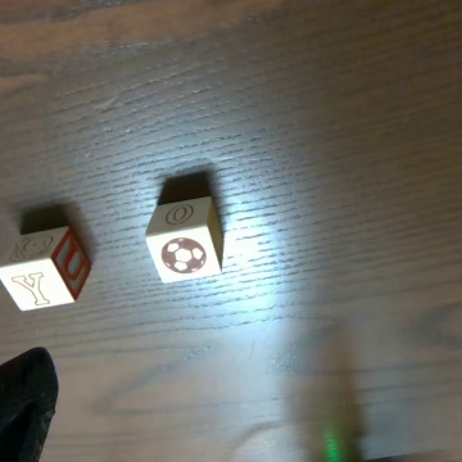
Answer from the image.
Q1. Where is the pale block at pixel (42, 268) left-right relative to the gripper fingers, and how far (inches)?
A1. left: 4.0 inches

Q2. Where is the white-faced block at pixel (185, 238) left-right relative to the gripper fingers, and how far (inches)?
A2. left: 1.3 inches

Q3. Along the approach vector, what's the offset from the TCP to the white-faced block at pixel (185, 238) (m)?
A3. 0.102 meters

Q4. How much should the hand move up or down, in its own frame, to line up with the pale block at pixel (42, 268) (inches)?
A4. down: 1.2 inches

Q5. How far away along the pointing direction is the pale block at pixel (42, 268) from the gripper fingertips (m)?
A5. 0.102 meters

